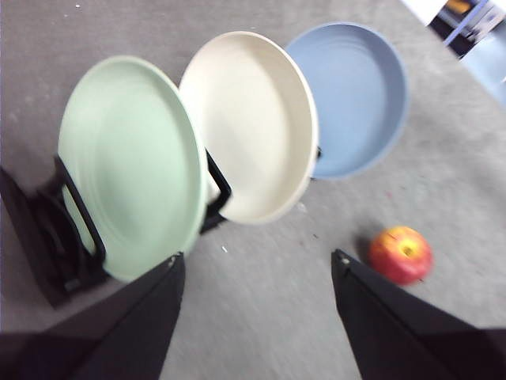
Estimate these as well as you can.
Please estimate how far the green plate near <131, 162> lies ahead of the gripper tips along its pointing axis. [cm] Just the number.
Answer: 23.2
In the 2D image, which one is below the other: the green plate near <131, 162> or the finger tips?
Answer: the finger tips
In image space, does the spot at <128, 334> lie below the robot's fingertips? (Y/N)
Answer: Y
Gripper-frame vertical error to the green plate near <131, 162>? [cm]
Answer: 2.6 down
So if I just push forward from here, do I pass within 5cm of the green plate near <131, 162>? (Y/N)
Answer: N
